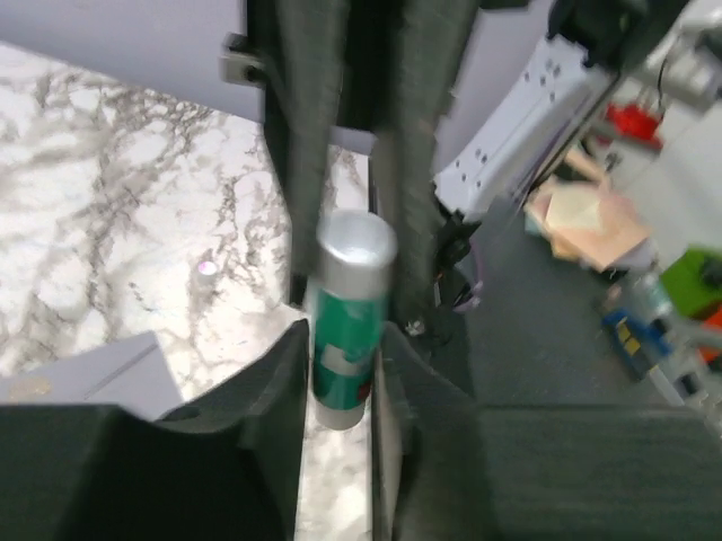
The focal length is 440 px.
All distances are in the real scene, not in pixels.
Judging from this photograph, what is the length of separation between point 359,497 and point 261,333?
20.1 centimetres

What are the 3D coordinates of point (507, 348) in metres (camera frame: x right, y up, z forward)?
(0.197, -0.101, 0.612)

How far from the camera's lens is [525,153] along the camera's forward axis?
46.5 cm

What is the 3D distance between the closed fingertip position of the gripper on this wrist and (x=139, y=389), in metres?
0.347

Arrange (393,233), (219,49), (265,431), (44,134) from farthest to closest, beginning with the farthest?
(219,49) > (44,134) > (393,233) > (265,431)

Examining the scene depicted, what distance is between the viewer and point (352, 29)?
0.131m

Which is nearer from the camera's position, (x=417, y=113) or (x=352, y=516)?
(x=417, y=113)

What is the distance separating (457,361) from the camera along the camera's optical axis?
1.865ft

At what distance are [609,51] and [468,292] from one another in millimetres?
351

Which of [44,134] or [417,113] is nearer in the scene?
[417,113]

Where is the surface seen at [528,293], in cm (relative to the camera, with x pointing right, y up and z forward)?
(26.0, -2.8, 70.2)

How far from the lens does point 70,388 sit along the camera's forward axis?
0.392 meters

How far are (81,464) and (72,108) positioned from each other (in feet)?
2.420

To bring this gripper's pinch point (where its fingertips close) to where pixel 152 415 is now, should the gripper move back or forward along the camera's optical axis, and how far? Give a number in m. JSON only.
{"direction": "forward", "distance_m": 0.255}

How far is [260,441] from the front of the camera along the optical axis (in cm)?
7.4

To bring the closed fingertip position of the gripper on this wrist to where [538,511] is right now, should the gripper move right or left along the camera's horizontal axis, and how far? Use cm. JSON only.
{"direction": "right", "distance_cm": 1.8}

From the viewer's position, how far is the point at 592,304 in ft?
2.438

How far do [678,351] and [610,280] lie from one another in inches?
6.17

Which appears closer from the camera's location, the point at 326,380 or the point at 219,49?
the point at 326,380

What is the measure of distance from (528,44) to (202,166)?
524mm

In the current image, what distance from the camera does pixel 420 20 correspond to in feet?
0.313

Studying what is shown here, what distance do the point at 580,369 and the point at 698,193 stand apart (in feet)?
7.442

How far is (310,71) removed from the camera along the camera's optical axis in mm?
93

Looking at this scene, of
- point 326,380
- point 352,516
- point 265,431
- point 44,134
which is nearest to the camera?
point 265,431

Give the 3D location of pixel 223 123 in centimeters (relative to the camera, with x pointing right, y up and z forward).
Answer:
(-22.7, 24.6, 70.8)

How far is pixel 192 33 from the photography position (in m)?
0.659

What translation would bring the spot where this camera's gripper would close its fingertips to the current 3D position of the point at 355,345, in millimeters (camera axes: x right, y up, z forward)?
(4, 1, -34)
